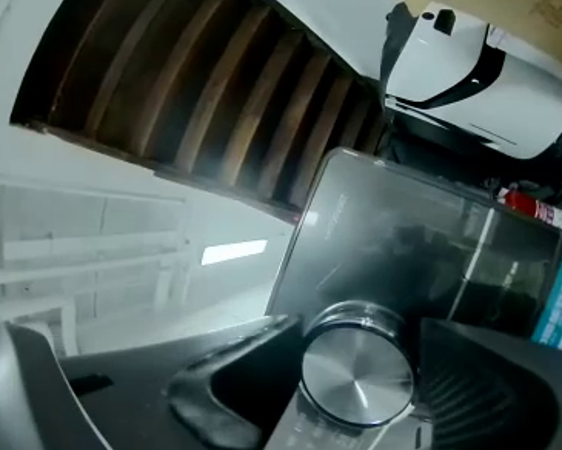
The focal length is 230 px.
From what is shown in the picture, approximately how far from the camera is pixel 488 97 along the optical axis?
0.563m

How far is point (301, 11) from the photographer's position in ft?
4.002

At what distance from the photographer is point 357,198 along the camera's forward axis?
112 millimetres

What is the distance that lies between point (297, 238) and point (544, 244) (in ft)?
0.419

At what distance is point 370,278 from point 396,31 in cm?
108.6

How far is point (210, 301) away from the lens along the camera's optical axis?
2627 millimetres

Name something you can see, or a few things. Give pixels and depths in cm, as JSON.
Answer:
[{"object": "round silver dial", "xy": [356, 376], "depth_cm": 9.0}]

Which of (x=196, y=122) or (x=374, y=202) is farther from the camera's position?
(x=196, y=122)

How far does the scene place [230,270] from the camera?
340.9 centimetres

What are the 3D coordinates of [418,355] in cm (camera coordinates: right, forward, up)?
(5.4, 8.0, -5.7)

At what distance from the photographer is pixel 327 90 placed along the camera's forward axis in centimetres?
166.2

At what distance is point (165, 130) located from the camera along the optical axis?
50.71 inches

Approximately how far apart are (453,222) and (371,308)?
0.197 feet

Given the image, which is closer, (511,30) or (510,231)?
(510,231)

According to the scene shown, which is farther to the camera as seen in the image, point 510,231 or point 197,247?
point 197,247

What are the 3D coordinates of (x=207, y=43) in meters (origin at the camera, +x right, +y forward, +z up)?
(-0.501, 1.187, 1.026)

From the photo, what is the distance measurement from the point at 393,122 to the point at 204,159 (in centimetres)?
114.4

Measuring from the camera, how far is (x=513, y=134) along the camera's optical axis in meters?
0.603
